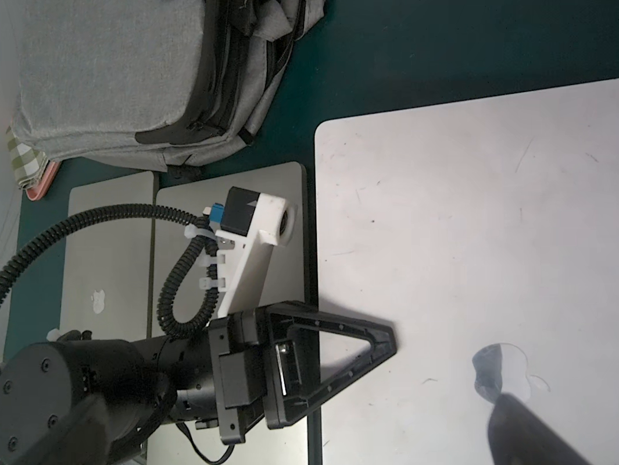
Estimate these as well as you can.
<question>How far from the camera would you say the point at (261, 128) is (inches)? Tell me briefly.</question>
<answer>It's 15.4 inches away.</answer>
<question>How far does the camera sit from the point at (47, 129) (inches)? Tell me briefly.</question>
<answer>16.4 inches.</answer>
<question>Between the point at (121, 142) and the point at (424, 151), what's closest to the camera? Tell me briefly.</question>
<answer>The point at (424, 151), by the look of it.</answer>
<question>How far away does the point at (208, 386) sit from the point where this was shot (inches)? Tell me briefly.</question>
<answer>Estimated at 9.3 inches.</answer>
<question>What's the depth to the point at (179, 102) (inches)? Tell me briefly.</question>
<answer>The depth is 12.9 inches.</answer>
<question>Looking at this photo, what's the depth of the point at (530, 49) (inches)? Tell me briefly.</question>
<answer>Roughly 10.5 inches.</answer>
